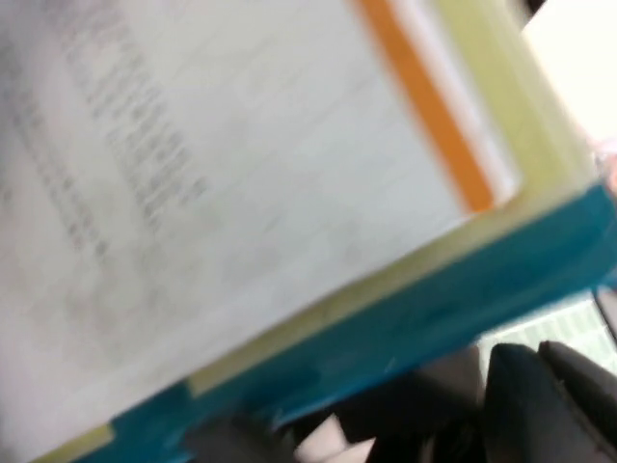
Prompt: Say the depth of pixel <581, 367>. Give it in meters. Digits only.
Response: 0.101

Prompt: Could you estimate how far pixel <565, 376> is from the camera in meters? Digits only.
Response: 0.099

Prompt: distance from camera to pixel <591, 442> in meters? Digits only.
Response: 0.080

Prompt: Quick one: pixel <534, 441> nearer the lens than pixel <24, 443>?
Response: Yes

